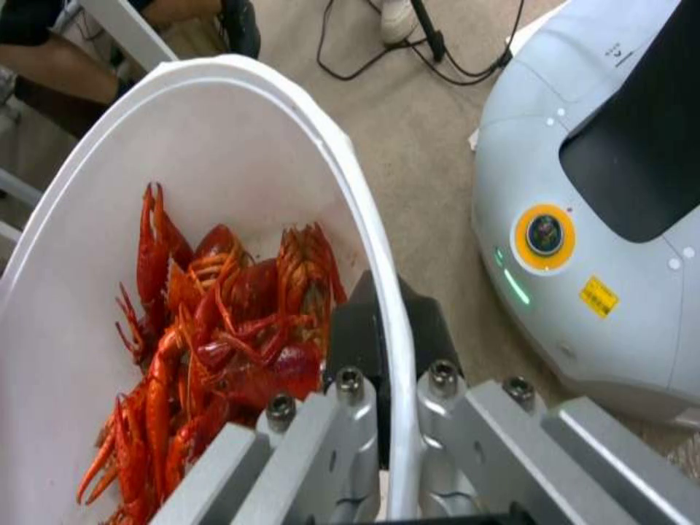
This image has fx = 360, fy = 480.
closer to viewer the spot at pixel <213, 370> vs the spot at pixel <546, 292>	the spot at pixel <213, 370>
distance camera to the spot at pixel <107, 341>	22.8 cm
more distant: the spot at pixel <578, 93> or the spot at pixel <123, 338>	the spot at pixel <578, 93>
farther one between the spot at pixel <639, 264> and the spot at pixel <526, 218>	the spot at pixel <526, 218>
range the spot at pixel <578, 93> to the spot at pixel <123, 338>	68.7 cm
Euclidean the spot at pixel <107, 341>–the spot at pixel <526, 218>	56.7 cm
